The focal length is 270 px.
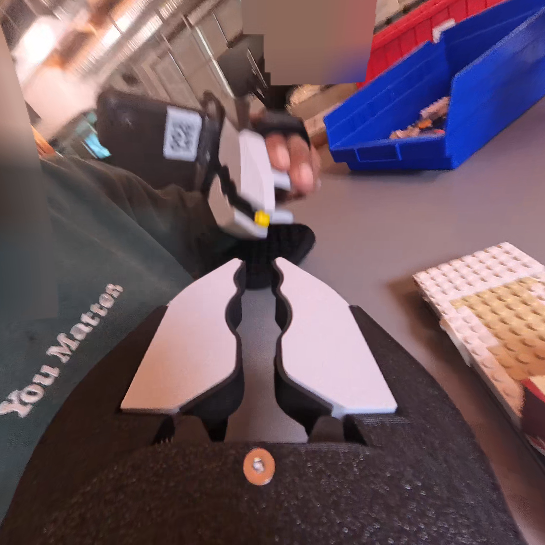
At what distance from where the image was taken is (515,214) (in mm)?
247

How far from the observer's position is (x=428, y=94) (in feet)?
1.703

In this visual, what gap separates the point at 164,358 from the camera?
0.073 meters

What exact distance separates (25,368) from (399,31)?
0.877 metres

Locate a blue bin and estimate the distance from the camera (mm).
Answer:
(389, 153), 379 mm

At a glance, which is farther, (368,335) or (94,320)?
(94,320)

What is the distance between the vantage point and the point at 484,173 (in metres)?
0.310

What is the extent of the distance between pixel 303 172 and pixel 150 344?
0.146 meters

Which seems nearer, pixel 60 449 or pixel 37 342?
pixel 60 449

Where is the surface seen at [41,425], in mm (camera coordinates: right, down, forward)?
(-160, 106, 174)

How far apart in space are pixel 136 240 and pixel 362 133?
1.370 ft

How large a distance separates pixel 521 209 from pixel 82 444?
13.24 inches

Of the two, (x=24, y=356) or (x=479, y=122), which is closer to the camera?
(x=24, y=356)

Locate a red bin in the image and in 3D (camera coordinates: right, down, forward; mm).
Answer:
(424, 29), at (332, -537, 627)

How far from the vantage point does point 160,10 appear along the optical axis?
15.879ft

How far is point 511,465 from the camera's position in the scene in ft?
0.437

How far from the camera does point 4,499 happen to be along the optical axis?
0.148 meters

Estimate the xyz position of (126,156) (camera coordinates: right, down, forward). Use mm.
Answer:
(-120, -94, 214)

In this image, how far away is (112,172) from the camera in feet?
1.163

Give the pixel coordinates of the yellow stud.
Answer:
(261, 218)
